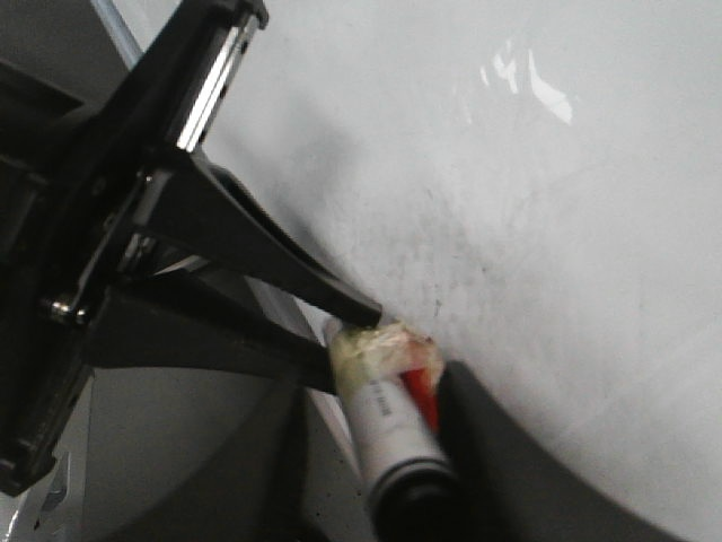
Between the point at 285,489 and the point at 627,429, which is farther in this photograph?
the point at 627,429

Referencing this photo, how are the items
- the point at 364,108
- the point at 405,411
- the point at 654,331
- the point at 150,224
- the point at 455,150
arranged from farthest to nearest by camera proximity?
the point at 364,108 > the point at 455,150 > the point at 654,331 > the point at 150,224 > the point at 405,411

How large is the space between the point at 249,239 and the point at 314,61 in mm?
154

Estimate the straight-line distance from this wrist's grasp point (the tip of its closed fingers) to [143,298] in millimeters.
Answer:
69

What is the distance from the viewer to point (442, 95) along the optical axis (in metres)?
0.22

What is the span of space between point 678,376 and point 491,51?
12.6cm

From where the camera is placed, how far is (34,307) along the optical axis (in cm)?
14.4

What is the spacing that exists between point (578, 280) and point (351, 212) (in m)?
0.11

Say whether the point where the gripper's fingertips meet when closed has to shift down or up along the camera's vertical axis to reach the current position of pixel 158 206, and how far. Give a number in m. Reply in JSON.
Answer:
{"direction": "up", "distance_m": 0.045}

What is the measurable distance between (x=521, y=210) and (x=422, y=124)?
0.06 metres

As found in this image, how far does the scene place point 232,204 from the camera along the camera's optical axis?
0.486ft

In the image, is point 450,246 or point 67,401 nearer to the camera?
point 67,401

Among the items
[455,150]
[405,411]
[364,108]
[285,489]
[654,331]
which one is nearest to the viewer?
[285,489]

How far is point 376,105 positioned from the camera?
0.799 ft

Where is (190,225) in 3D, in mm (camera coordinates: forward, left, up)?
(145, 46, 9)

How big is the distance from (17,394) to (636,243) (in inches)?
7.24

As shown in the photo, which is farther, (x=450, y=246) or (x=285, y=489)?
(x=450, y=246)

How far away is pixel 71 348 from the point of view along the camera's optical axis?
151 millimetres

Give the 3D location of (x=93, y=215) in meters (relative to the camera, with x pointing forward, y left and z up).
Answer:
(0.145, 0.071, 0.011)

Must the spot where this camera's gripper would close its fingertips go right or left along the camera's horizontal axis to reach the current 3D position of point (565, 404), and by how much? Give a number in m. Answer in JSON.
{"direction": "right", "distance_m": 0.067}

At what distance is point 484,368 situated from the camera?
209 mm

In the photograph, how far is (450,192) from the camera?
0.22 metres

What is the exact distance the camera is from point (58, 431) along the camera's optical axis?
0.16 meters

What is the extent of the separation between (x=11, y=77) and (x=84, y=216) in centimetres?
4.4

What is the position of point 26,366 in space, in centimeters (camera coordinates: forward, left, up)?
(15.0, 9.1, -2.9)

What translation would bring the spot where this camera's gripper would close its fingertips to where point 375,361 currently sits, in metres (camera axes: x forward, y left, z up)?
(0.008, -0.002, 0.008)

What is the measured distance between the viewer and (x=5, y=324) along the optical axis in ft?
0.47
